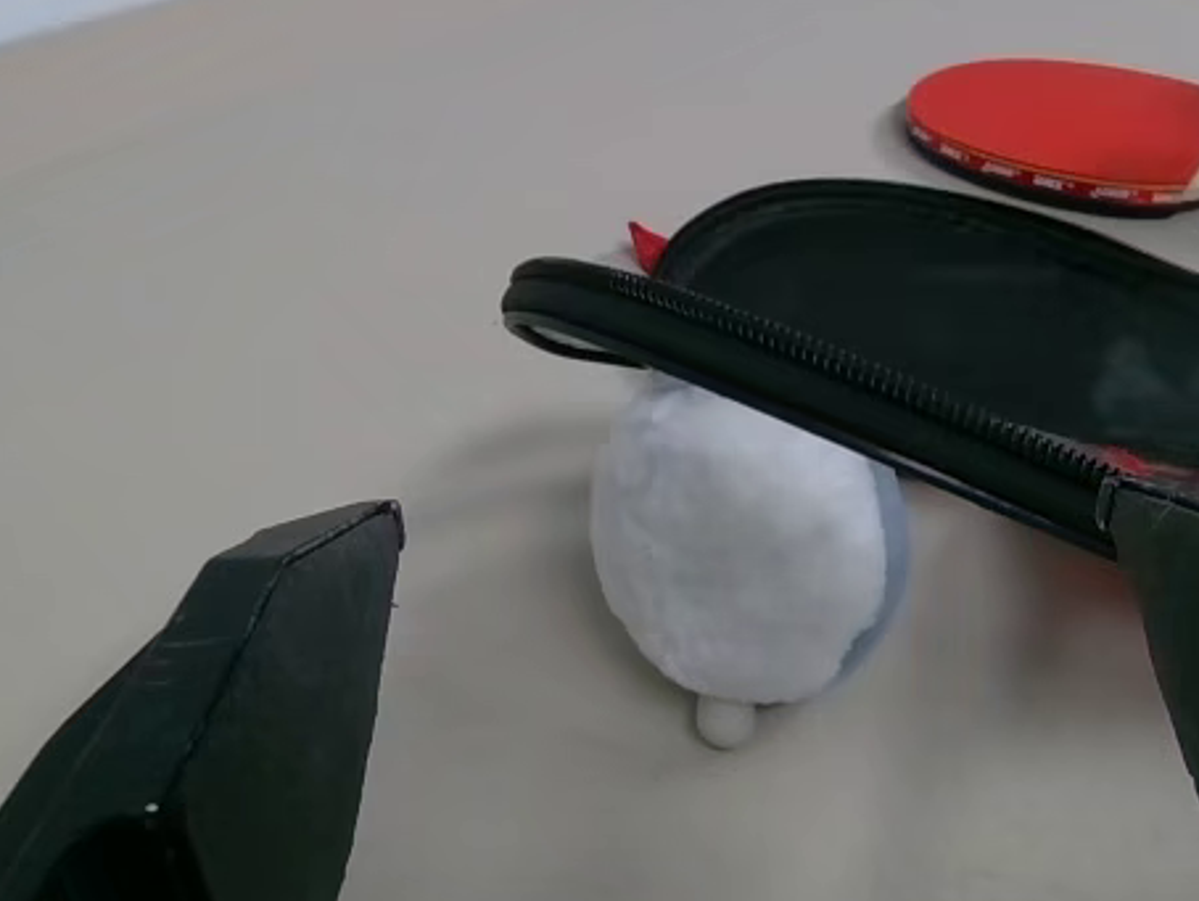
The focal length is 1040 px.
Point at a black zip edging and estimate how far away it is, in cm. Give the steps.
Location: (566, 307)
Edges: (806, 428), (836, 344)
Size in pixels = sqrt((836 - 806)^2 + (428 - 344)^2) = 89 px
Actual size ≈ 1.2 cm
Depth = focal length * actual size / size in pixels = 1040 * 1.2 / 89 = 14.0 cm
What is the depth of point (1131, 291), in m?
0.349
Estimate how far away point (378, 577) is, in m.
0.100
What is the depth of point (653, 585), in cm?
19.3
